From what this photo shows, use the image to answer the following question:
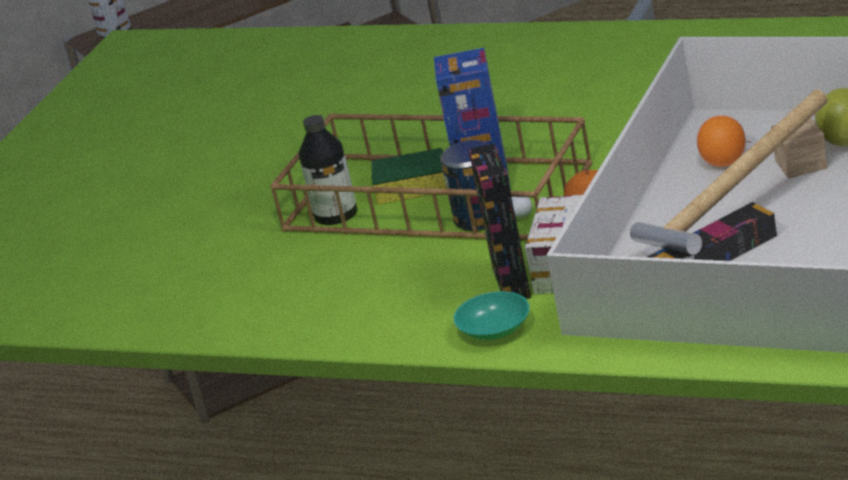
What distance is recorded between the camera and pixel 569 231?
8.813 feet

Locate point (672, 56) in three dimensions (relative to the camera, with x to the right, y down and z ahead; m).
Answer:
(0.359, -0.265, 3.043)

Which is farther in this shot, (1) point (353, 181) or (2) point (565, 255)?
(1) point (353, 181)

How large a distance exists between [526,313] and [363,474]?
1454mm

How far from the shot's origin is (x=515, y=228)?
2.72 metres

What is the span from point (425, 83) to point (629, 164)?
59.6 centimetres

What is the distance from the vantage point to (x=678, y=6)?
5636 mm

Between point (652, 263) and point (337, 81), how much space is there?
3.358ft

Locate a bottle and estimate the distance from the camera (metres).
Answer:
[325, 171], 3.006 metres

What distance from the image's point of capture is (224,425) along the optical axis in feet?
14.20

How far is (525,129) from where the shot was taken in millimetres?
3192

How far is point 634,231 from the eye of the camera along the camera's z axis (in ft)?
9.10

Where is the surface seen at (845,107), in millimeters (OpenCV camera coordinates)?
(581, -183, 2909)

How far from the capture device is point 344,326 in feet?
9.21

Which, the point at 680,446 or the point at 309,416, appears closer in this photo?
the point at 680,446

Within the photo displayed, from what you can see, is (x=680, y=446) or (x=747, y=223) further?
(x=680, y=446)

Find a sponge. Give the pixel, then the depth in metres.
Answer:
[408,174], 3.056 metres

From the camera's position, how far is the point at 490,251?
281.1 cm

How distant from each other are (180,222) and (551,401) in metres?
1.25
